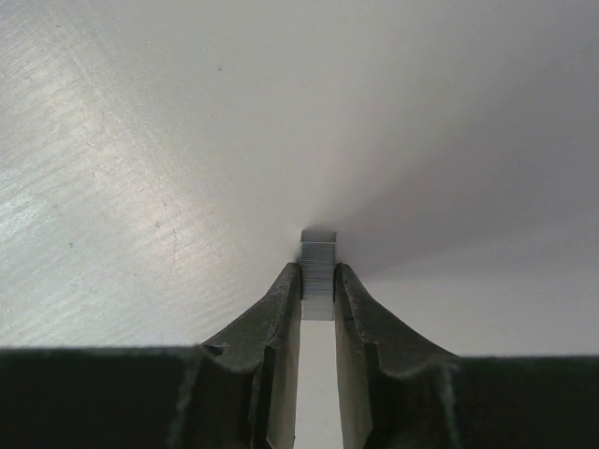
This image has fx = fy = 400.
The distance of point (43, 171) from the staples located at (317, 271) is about 10.0 centimeters.
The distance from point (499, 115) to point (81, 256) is 15.5 centimeters.
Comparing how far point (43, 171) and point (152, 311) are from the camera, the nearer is point (43, 171).
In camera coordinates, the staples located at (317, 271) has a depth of 14.8 centimeters.
